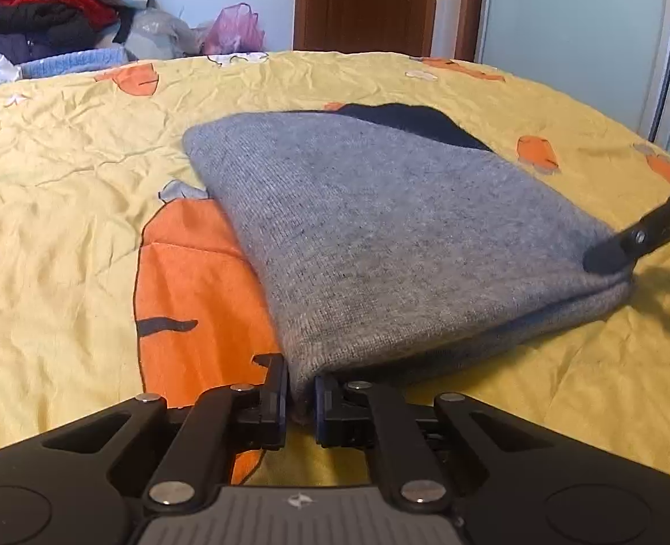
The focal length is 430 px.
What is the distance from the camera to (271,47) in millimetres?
2190

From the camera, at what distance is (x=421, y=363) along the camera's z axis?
0.498 feet

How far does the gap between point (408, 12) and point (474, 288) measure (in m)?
2.705

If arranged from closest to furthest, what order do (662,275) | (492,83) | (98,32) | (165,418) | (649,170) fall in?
(165,418) → (662,275) → (649,170) → (492,83) → (98,32)

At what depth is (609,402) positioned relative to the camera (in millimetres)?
165

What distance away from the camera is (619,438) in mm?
148

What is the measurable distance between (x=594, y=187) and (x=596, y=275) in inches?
8.50

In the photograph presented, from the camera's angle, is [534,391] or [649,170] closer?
[534,391]

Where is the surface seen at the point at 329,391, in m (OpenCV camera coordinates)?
(-0.001, 0.032, 0.112)

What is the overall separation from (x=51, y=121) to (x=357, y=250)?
0.410 m

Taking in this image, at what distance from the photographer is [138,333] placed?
0.565 feet

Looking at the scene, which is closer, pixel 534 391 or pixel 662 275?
pixel 534 391

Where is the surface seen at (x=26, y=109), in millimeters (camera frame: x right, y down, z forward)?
(-369, -198, 393)

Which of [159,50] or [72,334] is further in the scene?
[159,50]

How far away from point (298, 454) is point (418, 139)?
0.208 m

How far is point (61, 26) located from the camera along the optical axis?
1.150 metres

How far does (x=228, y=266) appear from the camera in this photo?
213mm

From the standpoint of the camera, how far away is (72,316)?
6.90 inches

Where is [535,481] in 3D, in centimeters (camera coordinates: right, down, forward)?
(3.4, 3.5, 6.0)

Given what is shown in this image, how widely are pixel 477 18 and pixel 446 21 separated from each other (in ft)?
4.026

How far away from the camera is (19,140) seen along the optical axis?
0.334 meters

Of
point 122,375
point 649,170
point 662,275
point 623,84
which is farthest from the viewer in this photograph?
point 623,84

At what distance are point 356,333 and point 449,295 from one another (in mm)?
43
